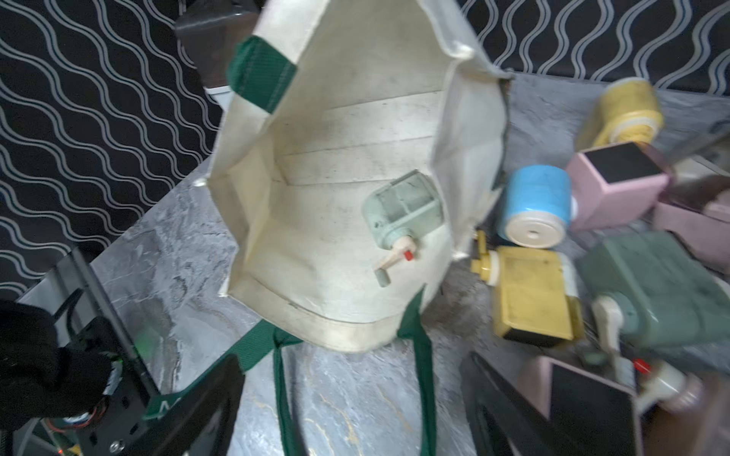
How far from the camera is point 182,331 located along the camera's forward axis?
34.5 centimetres

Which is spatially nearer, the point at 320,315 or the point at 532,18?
the point at 320,315

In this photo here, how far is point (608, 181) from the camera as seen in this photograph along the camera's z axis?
0.783ft

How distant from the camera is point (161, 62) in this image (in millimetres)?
485

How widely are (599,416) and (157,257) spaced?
56.2 centimetres

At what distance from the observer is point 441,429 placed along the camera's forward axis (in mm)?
232

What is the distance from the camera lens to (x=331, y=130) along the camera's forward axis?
1.177 feet

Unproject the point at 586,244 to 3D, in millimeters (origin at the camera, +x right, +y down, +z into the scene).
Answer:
(259, 20, 287)

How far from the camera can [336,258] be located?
0.34 meters

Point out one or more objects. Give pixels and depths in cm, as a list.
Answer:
- green straps (424, 386): 21.6 cm
- bag (356, 118): 34.2 cm

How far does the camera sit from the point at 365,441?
0.787 feet

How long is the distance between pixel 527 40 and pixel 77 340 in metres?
0.85

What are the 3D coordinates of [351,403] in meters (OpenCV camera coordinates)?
(-0.005, 0.168, 0.258)

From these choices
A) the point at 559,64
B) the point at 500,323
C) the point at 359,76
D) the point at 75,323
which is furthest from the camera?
the point at 559,64

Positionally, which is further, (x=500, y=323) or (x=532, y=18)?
(x=532, y=18)

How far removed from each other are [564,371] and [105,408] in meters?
0.47

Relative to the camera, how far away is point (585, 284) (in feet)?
0.86

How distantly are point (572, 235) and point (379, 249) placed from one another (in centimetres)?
22.6
